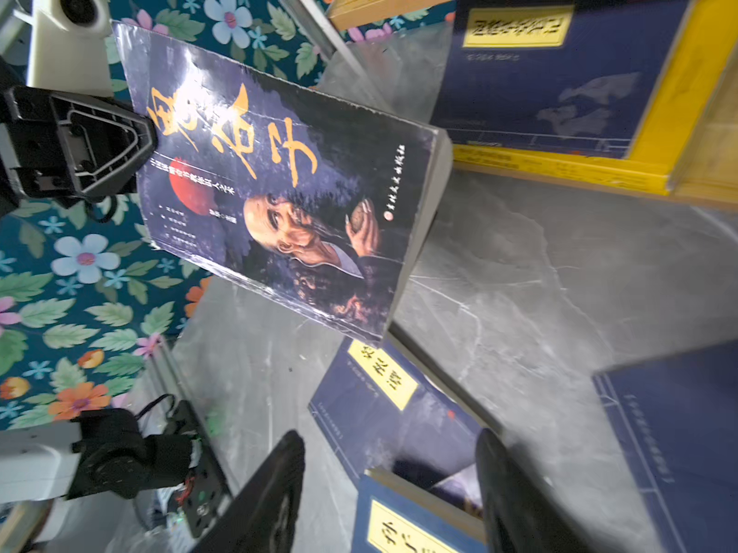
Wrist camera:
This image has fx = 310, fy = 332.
Input: Determine whether the point at (735, 34) is positioned at a distance of less than 0.1 metres from the camera. Return a boolean.
Output: false
Input: Determine whether the point at (568, 385) is positioned at a distance of less than 0.11 metres from the camera. Return a boolean.
Output: false
Input: Determine whether the point at (67, 22) is positioned at a distance of less than 0.1 metres from the camera. Return a boolean.
Output: false
Input: Determine whether the point at (528, 165) is positioned at a distance of less than 0.58 metres from the camera. Return a boolean.
Output: true
Input: Determine whether the point at (582, 371) is positioned at a distance of less than 0.4 metres from the camera. Return a boolean.
Output: true
